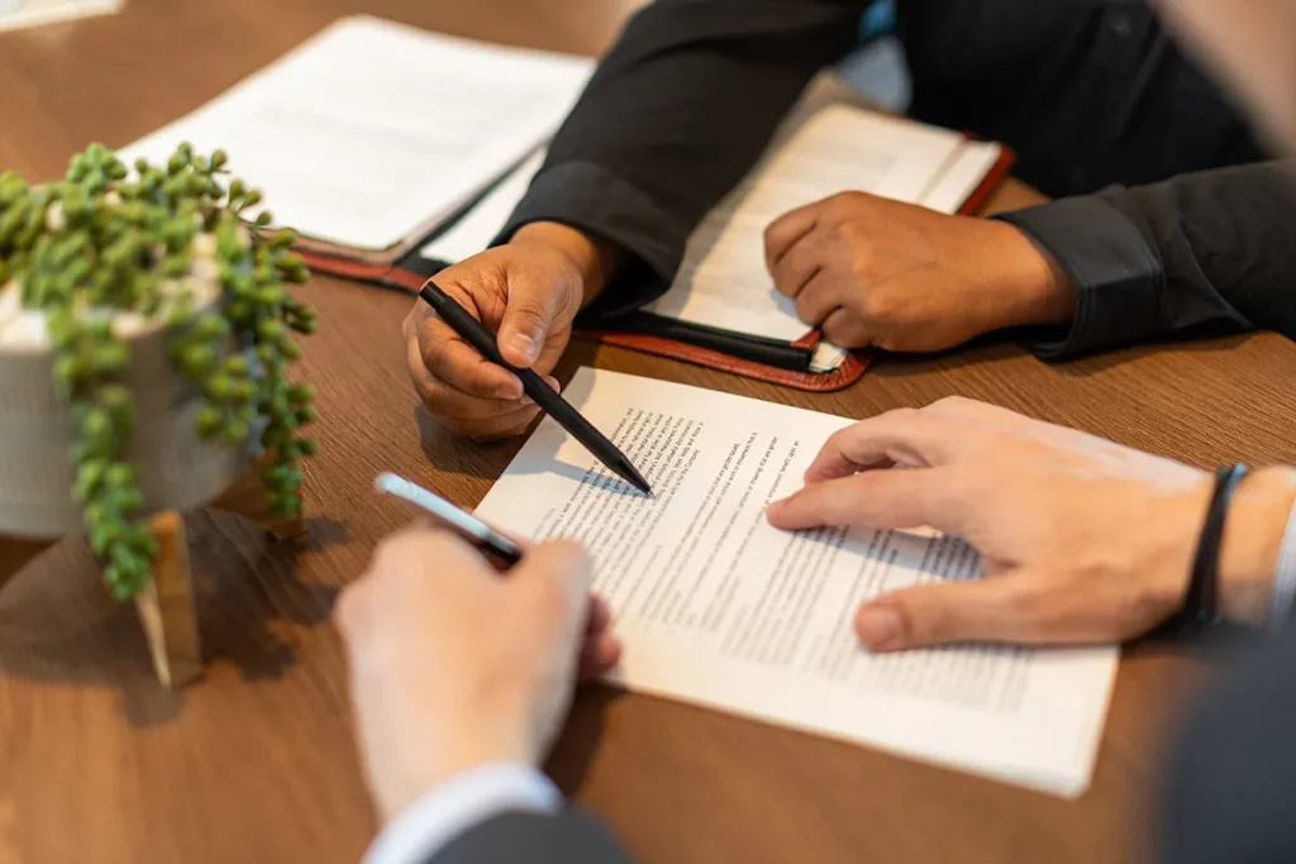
The black wristband appears at a camera distance of 70.0 cm.
Looking at the spot at pixel <1199, 344> and the white document near <784, 591>, the camera sits closer to the white document near <784, 591>.
Looking at the spot at pixel <268, 662> and the spot at pixel <1158, 344>, the one further back is the spot at pixel <1158, 344>.
